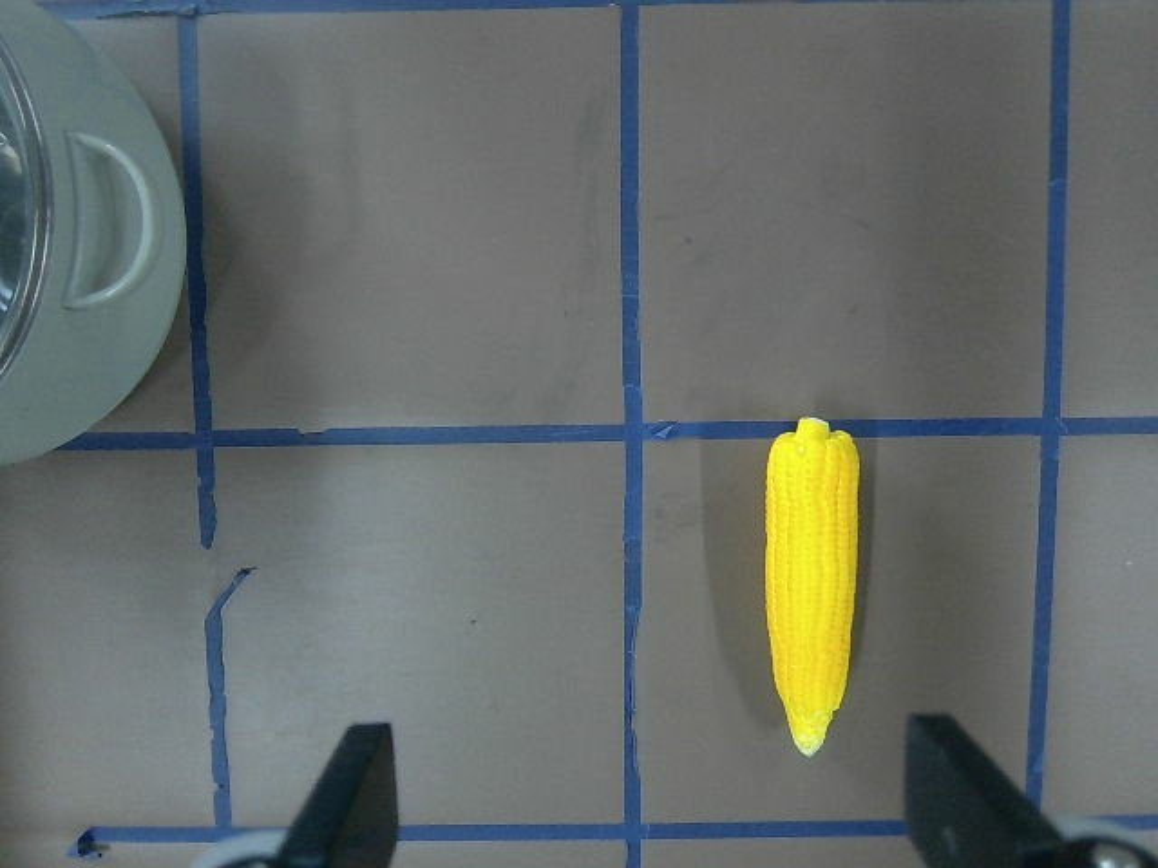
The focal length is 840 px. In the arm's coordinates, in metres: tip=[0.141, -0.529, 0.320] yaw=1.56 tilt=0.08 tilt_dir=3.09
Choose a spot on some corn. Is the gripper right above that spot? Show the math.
Corn: pixel (815, 465)
Spot straight below the gripper: (608, 523)
Error right in the picture ~ 0.106 m
Error up in the picture ~ 0.033 m
Picture right, in the arm's axes = (cos(yaw), sin(yaw)) = (cos(1.56), sin(1.56)) = (0.011, 1.000)
Picture up, in the arm's axes = (-sin(yaw), cos(yaw)) = (-1.000, 0.011)
Move = error right * picture right + error up * picture up = 0.106 * (0.011, 1.000) + 0.033 * (-1.000, 0.011) = (-0.032, 0.106) m
New position = tip + move = (0.141, -0.529) + (-0.032, 0.106) = (0.109, -0.423) m
Length of the move = sqrt((-0.032)**2 + 0.106**2) = 0.111 m
Lined up (within 0.02 m)? 0.111 >= 0.02, so no
